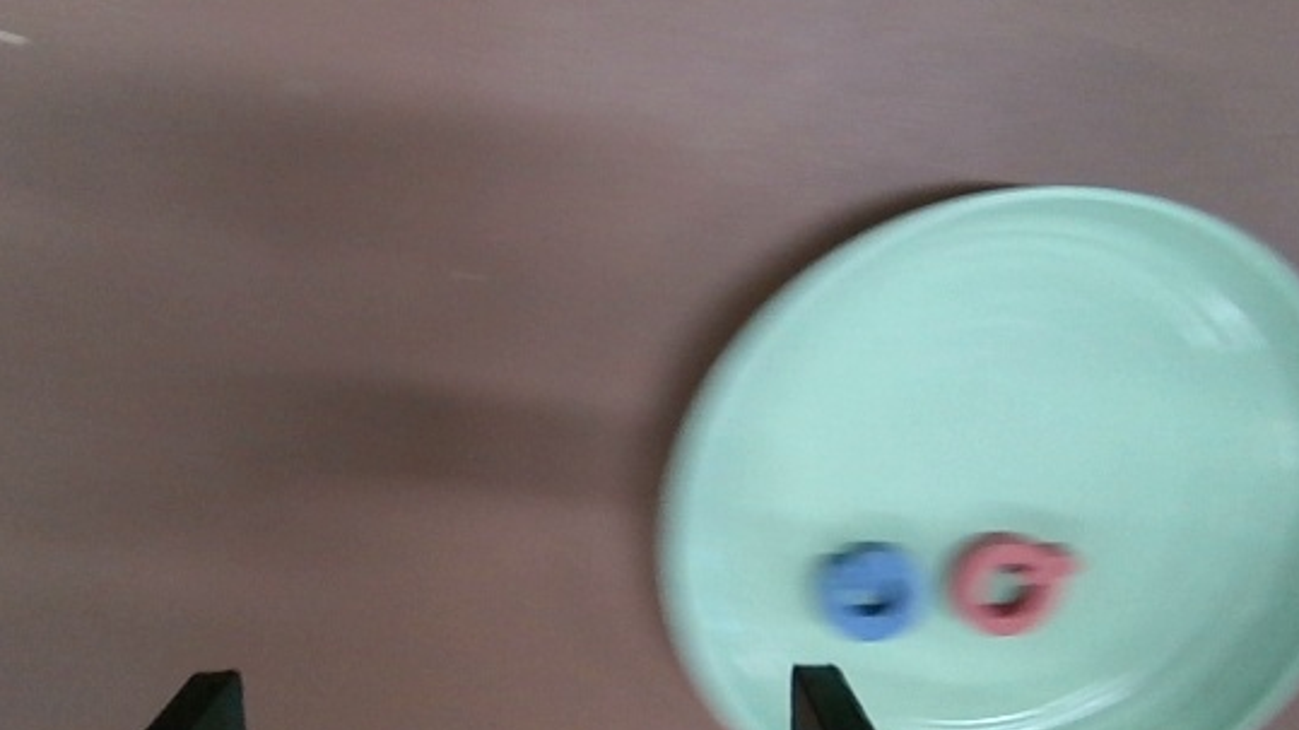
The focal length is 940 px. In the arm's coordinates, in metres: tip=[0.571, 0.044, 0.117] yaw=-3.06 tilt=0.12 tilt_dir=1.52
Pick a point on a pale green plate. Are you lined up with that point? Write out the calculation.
Pale green plate: pixel (1090, 369)
Where the gripper would land: (545, 451)
Gap right in the image ≈ 0.159 m
Gap up in the image ≈ 0.025 m
Image right, in the arm's axes = (cos(yaw), sin(yaw)) = (cos(-3.06), sin(-3.06)) = (-0.997, -0.082)
Image up, in the arm's axes = (-sin(yaw), cos(yaw)) = (0.082, -0.997)
Move = gap right × image right + gap up × image up = 0.159 × (-0.997, -0.082) + 0.025 × (0.082, -0.997) = (-0.156, -0.038) m
New position = tip + move = (0.571, 0.044) + (-0.156, -0.038) = (0.415, 0.006) m
Length of the move = √((-0.156)² + (-0.038)²) = 0.161 m
Lined up (within 0.02 m)? 0.161 ≥ 0.02, so no
